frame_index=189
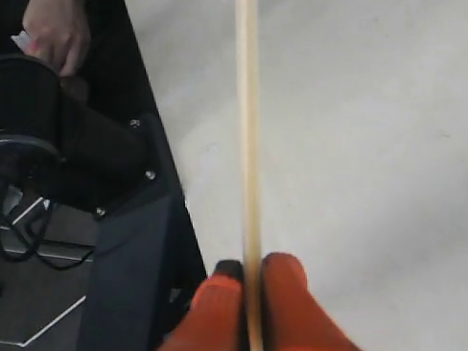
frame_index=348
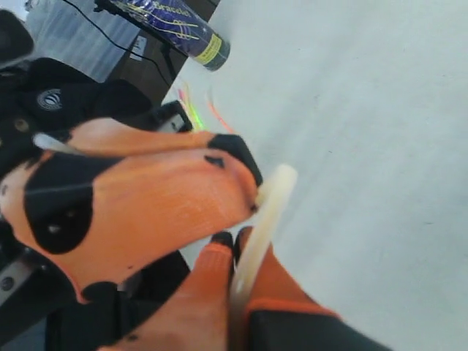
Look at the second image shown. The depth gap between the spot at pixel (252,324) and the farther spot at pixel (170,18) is 543 mm.
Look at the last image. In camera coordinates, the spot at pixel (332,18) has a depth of 540 mm.
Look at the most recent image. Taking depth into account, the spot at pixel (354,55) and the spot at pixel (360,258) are 265 mm apart.
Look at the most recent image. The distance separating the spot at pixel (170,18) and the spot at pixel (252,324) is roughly 616 mm.
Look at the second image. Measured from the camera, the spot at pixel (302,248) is 418 mm away.
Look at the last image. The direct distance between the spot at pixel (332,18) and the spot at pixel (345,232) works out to 327 mm.
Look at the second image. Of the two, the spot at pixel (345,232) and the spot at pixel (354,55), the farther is the spot at pixel (354,55).
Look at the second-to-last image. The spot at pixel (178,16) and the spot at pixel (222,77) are 148 mm apart.
